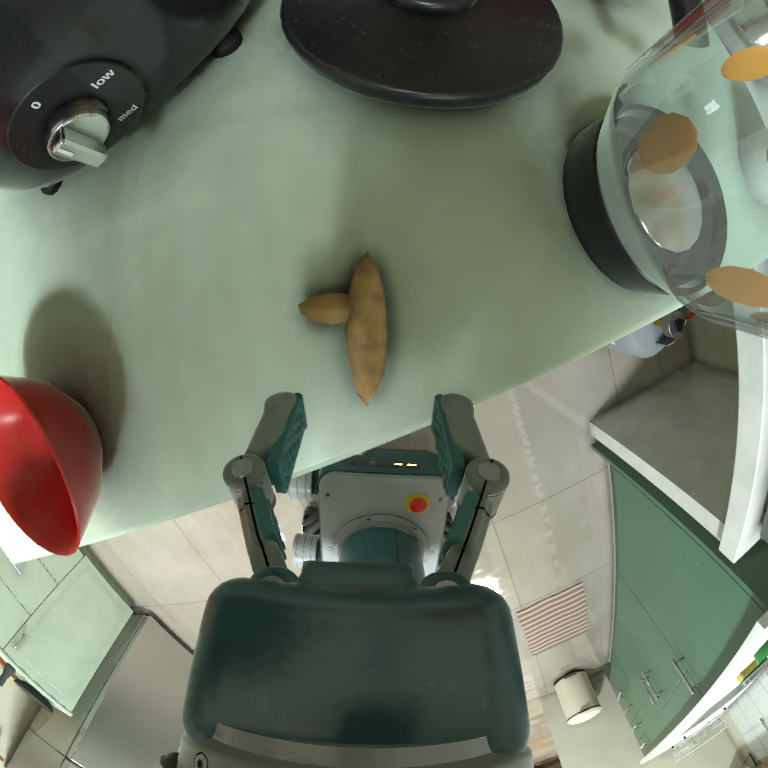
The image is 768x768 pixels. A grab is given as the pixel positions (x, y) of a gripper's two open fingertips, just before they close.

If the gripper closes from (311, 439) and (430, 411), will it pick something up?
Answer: No

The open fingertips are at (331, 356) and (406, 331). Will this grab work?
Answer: Yes

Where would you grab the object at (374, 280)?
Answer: [[295, 287], [409, 364]]

